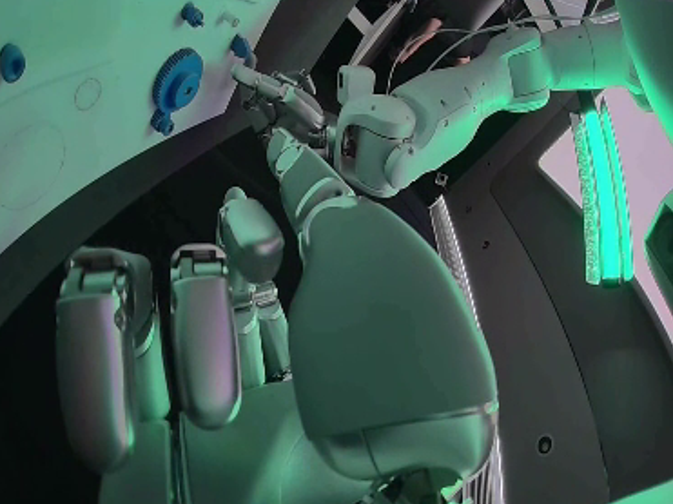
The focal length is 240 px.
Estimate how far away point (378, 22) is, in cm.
129.6
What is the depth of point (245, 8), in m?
0.23
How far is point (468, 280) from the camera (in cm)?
159.2
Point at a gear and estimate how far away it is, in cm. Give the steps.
Pixel: (178, 84)
Edge pixels: (150, 123), (197, 53)
Size in the image = √((197 − 150)² + (123 − 53)²) = 84 px
True size ≈ 7.7 cm
Distance from the camera = focal length × true size ÷ size in the image = 240 × 7.7 ÷ 84 = 22.0 cm
